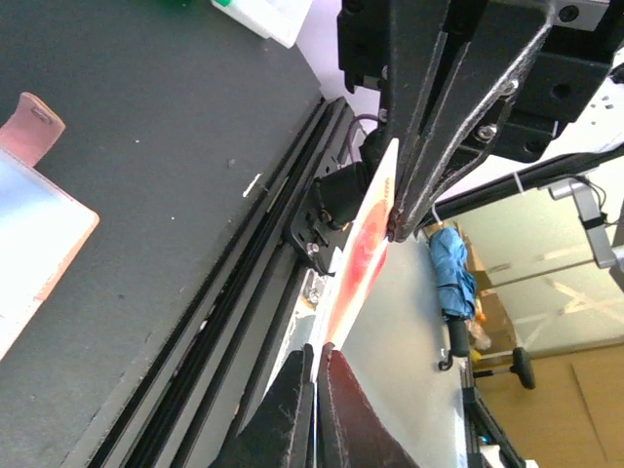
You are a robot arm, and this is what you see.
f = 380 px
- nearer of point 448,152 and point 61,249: point 448,152
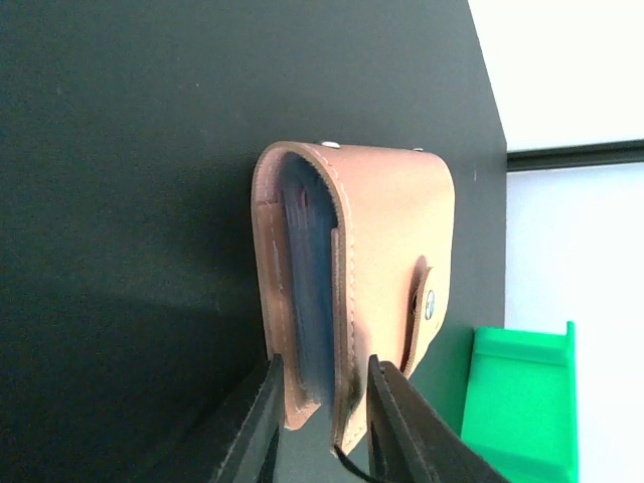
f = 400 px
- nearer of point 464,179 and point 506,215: point 464,179
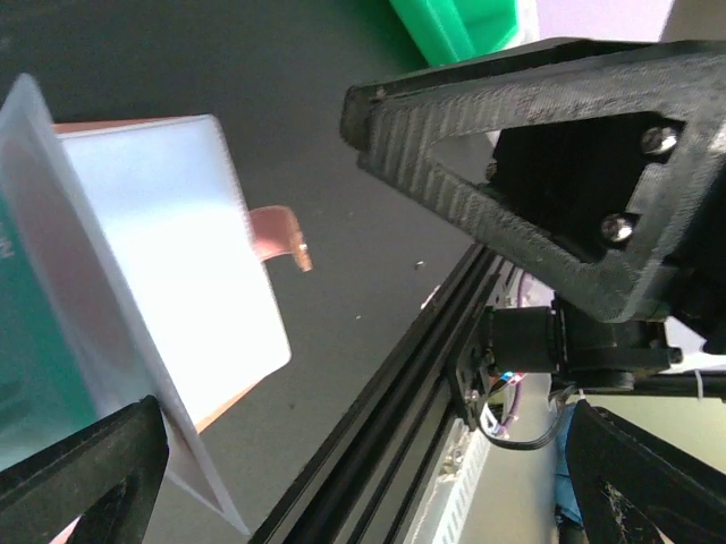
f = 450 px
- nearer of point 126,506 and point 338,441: point 126,506
